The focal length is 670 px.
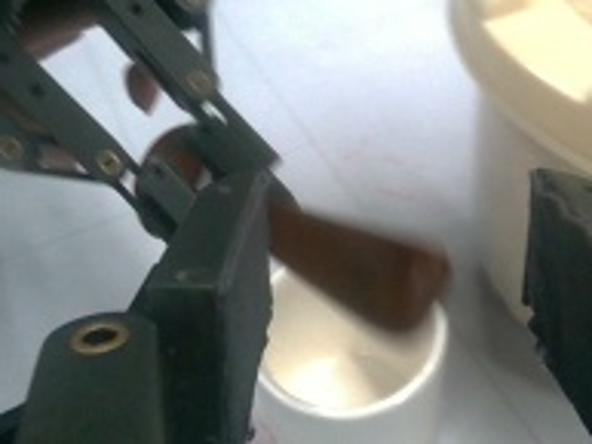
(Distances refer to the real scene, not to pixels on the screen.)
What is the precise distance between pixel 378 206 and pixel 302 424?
6.30 inches

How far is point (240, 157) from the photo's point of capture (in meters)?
0.172

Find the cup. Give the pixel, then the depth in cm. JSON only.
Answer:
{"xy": [351, 414], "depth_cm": 19.1}

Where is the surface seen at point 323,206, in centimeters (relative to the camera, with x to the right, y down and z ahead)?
(1.5, -0.8, 34.5)

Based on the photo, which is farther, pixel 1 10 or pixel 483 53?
pixel 483 53

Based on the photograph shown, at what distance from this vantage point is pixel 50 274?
0.331 metres

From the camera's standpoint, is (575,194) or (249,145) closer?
(575,194)

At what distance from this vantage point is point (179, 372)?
74mm

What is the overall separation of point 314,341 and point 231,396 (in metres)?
0.180

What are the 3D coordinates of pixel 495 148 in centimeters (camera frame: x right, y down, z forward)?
(7.0, -2.6, 22.7)

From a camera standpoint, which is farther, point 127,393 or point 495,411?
point 495,411

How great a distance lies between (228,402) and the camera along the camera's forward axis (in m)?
0.076

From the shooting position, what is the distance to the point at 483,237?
10.76 inches

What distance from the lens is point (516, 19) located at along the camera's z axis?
0.178 meters

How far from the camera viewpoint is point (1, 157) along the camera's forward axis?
156 mm

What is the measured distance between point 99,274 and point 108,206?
0.148 feet

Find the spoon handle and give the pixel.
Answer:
[357,267]

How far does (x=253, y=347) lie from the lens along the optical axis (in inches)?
3.40

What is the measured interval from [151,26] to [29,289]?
0.202 meters
